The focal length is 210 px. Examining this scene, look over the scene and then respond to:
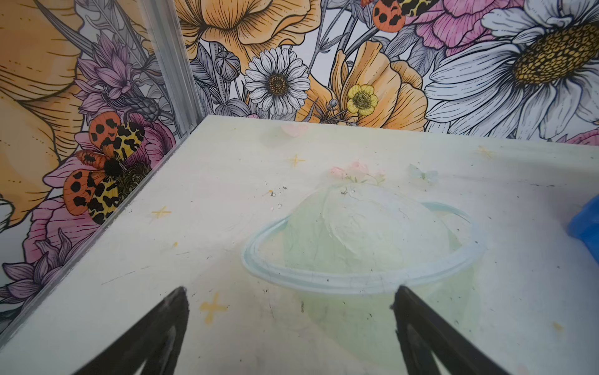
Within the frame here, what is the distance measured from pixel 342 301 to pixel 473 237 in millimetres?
175

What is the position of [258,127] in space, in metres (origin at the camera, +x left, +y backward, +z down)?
(0.068, -0.415, -0.099)

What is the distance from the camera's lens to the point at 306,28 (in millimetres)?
356

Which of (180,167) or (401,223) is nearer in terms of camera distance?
(401,223)

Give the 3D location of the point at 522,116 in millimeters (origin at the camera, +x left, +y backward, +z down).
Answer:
(-428, -391, -113)

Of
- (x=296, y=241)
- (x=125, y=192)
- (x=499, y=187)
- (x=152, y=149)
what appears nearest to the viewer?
(x=296, y=241)

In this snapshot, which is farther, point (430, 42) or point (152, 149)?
point (152, 149)

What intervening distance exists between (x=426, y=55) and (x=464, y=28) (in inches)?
2.13

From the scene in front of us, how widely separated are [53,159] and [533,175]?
25.26 inches

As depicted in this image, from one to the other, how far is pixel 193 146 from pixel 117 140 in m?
0.103

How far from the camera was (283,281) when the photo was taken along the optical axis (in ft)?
0.666

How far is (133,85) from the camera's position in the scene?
334 millimetres

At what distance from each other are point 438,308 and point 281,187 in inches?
8.16

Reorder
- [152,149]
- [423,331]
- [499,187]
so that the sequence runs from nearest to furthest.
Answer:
1. [423,331]
2. [499,187]
3. [152,149]

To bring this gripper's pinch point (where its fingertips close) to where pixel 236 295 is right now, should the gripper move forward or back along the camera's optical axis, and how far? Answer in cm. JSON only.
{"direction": "forward", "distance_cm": 9.9}

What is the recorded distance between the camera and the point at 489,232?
0.245m

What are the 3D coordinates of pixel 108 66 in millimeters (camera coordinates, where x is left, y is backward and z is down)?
(256, -291, -148)

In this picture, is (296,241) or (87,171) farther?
(87,171)

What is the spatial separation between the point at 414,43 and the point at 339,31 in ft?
0.410

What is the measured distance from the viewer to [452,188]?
0.297 meters

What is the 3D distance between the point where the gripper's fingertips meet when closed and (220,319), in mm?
120

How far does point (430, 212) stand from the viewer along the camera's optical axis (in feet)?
0.874

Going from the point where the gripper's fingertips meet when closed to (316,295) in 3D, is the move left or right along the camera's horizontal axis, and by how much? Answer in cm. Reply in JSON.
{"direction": "right", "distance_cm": 2.3}

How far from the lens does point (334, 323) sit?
0.178 m

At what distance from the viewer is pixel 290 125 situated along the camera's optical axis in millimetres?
419

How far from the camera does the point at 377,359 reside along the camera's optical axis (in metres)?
0.162

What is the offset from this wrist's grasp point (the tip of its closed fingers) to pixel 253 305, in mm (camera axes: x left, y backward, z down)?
(35, -93, 52)
